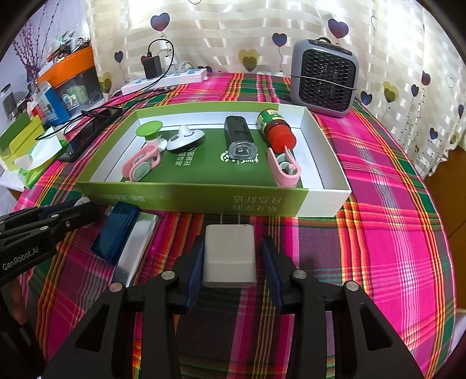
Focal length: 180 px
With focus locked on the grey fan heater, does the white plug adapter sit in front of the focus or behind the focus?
In front of the focus

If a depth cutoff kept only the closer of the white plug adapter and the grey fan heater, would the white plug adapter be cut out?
No

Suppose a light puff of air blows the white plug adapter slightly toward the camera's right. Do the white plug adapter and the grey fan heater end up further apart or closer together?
Closer together

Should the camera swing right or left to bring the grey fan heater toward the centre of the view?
Right

